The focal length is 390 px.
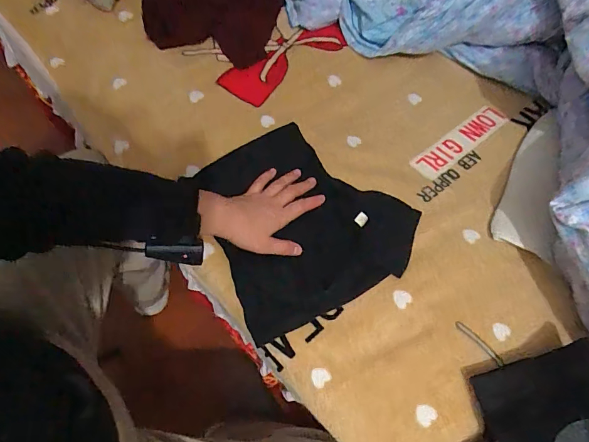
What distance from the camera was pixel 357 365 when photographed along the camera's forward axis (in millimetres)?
487

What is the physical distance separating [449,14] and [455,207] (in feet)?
0.97

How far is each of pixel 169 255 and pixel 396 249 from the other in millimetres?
293

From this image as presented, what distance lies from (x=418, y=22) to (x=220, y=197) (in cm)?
41.0

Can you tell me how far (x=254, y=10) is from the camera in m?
0.57

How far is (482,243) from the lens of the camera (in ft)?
1.83

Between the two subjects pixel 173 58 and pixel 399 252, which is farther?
pixel 173 58

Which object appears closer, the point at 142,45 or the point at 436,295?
the point at 436,295

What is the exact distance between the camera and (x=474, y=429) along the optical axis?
1.454 ft

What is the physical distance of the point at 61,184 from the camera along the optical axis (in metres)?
0.39

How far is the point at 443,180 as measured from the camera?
604 millimetres

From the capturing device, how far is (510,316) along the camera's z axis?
506 millimetres

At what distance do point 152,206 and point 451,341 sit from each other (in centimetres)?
40.1

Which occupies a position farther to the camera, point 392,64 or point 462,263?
point 392,64

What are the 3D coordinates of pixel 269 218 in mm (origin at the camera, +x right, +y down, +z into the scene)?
(-33, -4, 513)

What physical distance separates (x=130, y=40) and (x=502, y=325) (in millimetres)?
700

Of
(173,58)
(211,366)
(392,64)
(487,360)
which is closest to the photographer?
(487,360)

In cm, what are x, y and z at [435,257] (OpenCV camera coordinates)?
(19.5, 5.0, 53.8)

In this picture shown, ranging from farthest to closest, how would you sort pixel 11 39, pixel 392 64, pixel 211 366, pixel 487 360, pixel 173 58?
pixel 211 366
pixel 11 39
pixel 392 64
pixel 173 58
pixel 487 360

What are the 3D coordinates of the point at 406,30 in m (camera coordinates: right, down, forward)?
(0.174, -0.295, 0.603)

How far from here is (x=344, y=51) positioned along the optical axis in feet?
2.15

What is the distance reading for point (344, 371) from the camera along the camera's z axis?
1.589 feet

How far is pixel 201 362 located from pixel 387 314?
593 millimetres
